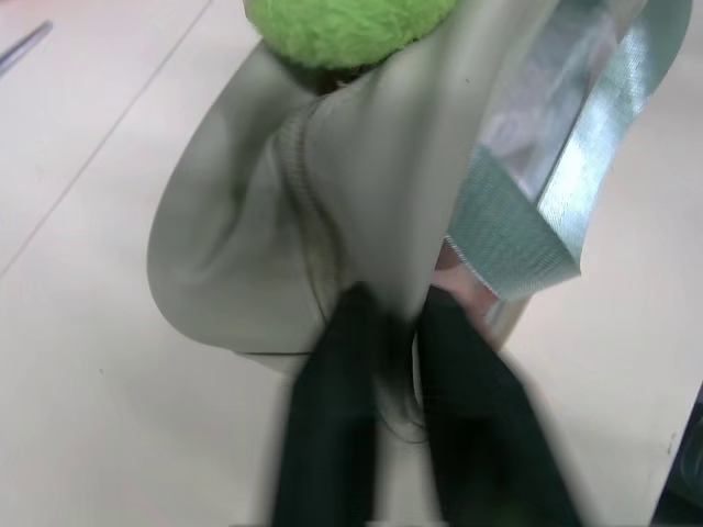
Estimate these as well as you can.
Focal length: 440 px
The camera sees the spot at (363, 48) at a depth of 8.7 cm.
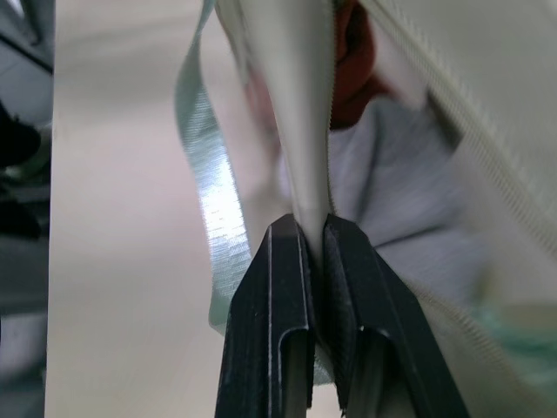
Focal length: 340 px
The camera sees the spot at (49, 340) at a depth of 21.1 cm.
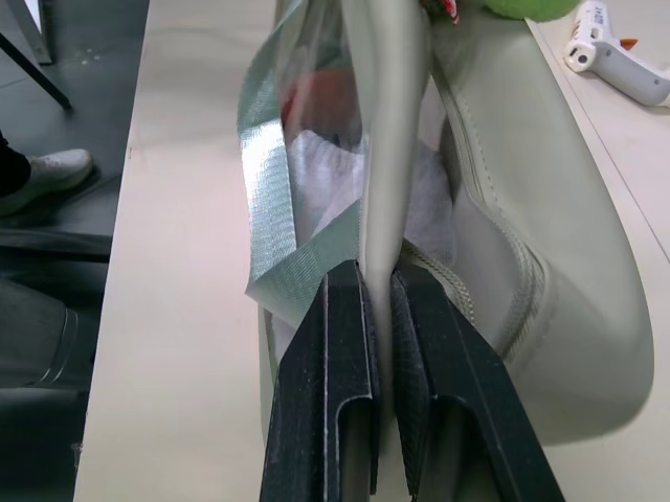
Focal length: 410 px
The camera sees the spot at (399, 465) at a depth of 7.2 cm.
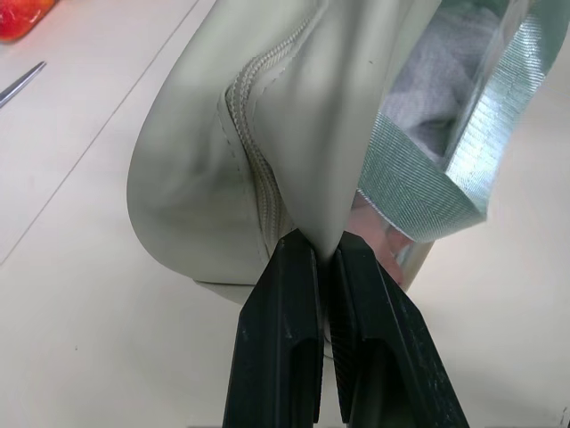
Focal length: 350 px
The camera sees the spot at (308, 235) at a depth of 8.2 cm.
